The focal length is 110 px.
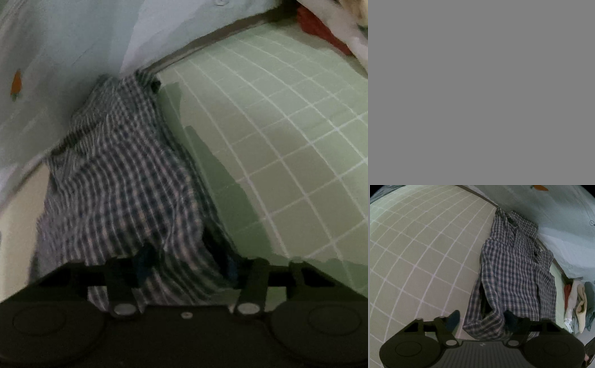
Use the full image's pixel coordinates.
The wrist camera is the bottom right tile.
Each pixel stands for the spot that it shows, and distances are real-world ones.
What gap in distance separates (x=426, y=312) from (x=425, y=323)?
0.271 feet

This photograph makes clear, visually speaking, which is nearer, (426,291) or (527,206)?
(426,291)

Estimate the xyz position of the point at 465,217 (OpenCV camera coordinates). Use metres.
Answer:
(-0.059, -0.198, 0.275)

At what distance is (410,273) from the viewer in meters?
0.152

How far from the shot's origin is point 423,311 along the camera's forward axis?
0.147 metres

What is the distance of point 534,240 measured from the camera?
1.301 feet

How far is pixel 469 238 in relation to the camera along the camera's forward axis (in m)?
0.253

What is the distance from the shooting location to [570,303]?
416 millimetres

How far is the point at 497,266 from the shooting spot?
23.2 cm

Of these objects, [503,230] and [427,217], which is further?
[503,230]

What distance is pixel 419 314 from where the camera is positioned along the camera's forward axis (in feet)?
0.463

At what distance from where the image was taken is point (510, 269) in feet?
0.803

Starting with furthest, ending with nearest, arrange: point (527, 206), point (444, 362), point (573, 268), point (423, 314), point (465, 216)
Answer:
point (573, 268) > point (527, 206) > point (465, 216) > point (423, 314) > point (444, 362)

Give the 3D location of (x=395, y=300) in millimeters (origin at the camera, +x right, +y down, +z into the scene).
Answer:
(-147, 30, 124)

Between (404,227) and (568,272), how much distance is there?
79.3 centimetres

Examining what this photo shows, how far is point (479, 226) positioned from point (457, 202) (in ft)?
0.443

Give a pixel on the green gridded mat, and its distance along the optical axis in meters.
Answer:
[419, 248], 0.172 meters

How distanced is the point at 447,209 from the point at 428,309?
11.13 inches
